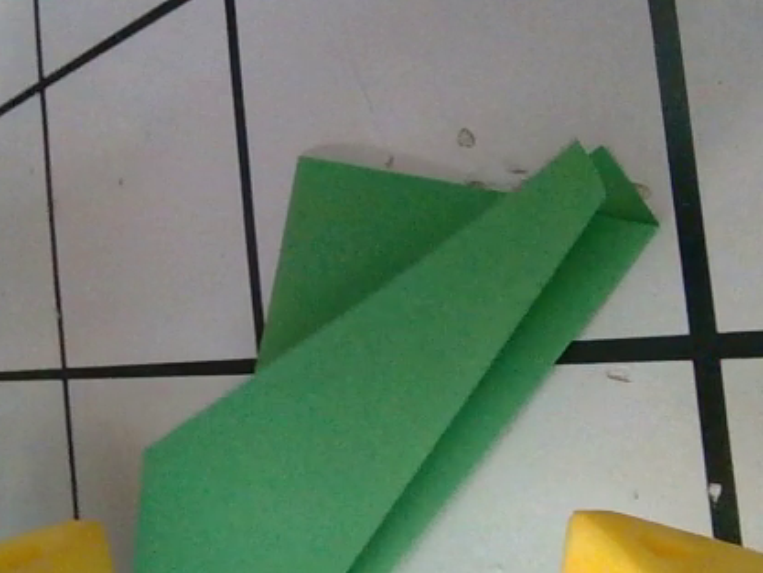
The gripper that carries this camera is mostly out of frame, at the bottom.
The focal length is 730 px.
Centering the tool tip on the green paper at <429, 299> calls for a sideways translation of 1.7cm to the right.
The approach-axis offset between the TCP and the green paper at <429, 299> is 4.1cm.
